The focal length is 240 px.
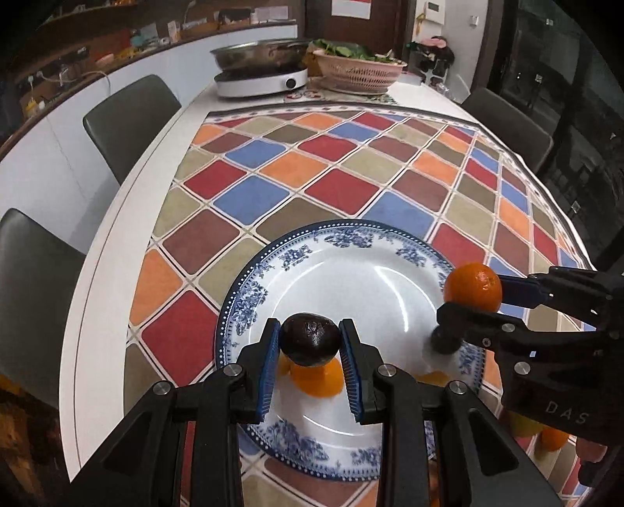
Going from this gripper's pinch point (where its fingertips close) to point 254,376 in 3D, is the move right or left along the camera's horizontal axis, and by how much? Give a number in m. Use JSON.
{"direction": "left", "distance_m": 0.019}

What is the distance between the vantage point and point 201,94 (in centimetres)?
55.9

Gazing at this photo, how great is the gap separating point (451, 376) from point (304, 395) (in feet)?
0.38

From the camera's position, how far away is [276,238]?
0.761ft

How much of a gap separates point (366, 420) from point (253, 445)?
0.12 metres

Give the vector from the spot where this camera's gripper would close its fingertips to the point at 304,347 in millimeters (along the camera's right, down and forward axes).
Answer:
(-2, 2, -28)

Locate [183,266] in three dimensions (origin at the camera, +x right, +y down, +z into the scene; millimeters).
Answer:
(-124, 1, 214)

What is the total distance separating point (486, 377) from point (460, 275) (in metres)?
0.12

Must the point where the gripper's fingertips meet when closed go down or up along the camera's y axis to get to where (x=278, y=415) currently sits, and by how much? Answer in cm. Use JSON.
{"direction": "down", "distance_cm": 6.7}

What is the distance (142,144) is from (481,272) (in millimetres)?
760

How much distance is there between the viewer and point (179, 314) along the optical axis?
0.612 ft

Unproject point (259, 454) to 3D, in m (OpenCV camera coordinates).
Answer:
(-0.035, 0.135, 0.129)

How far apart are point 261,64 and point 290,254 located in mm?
505

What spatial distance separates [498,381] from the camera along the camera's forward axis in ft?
0.48

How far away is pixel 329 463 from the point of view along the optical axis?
0.12 metres

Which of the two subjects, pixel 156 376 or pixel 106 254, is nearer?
pixel 156 376

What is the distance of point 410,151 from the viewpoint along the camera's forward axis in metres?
0.33

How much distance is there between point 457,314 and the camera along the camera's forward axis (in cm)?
10.6

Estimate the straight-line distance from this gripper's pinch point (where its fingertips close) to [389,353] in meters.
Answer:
0.08

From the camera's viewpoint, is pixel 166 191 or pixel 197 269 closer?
pixel 197 269

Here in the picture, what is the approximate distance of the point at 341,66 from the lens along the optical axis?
1.350 ft

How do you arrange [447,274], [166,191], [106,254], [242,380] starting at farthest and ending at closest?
[166,191]
[106,254]
[447,274]
[242,380]

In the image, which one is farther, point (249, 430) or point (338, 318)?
point (338, 318)

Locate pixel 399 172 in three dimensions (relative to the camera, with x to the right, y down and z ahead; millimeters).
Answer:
(125, -127, 296)

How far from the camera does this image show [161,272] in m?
0.21

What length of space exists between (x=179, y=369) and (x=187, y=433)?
2.11 inches

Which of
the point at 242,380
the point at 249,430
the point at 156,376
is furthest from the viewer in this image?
the point at 156,376
